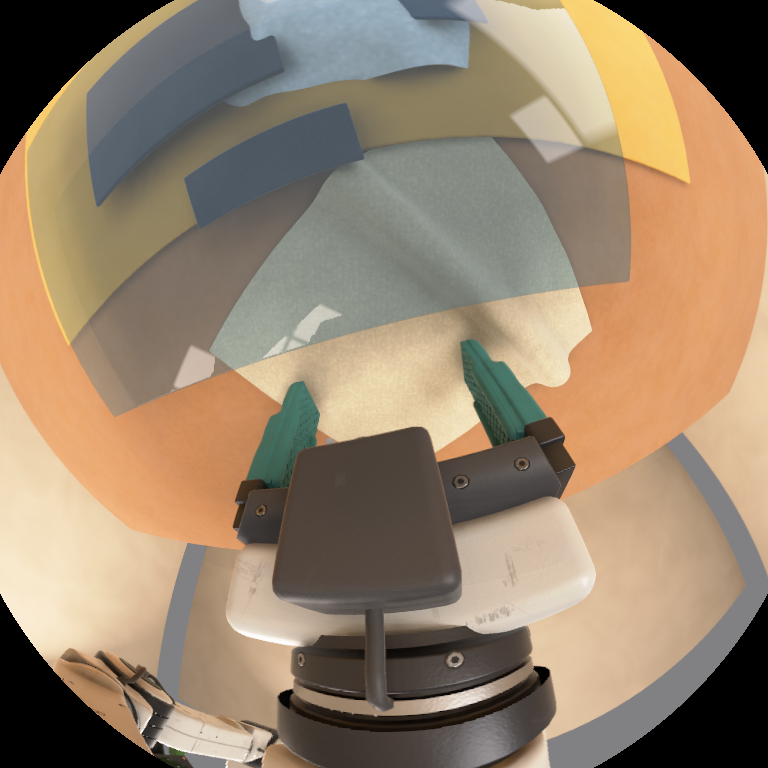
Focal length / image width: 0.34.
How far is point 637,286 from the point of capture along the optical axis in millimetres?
128

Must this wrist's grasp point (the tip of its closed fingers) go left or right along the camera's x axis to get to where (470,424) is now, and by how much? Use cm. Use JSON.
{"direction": "right", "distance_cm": 6.5}

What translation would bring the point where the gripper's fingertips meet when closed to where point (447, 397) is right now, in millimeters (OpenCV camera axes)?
(43, 12, 18)

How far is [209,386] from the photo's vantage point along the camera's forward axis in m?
0.162

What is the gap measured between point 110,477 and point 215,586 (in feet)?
8.008

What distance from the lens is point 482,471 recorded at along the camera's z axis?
2.56 inches

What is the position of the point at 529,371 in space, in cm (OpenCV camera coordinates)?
(9.8, -0.8, 15.9)

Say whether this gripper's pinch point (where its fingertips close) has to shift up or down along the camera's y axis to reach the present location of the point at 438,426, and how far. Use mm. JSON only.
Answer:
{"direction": "down", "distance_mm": 34}

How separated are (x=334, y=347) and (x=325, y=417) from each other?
55mm

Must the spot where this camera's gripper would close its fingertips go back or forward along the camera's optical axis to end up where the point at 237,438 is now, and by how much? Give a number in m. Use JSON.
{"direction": "forward", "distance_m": 0.034}

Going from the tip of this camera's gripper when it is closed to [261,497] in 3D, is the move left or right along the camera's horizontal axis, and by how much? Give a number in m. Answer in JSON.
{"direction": "left", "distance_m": 0.041}

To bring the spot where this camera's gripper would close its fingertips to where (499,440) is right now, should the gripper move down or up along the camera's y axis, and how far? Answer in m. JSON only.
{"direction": "down", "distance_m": 0.027}

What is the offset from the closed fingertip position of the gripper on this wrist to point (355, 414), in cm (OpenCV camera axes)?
(-2.0, 2.3, 2.2)

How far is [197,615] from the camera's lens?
1293mm

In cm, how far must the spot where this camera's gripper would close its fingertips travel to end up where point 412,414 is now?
3.9

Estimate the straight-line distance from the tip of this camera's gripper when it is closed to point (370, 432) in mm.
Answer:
51

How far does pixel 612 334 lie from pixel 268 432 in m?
0.249

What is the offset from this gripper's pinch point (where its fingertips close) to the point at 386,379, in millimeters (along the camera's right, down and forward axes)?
(1, 0, 7)

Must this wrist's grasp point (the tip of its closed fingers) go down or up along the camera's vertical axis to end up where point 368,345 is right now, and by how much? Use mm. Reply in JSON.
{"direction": "up", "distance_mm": 20}

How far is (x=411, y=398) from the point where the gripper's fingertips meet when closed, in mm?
27
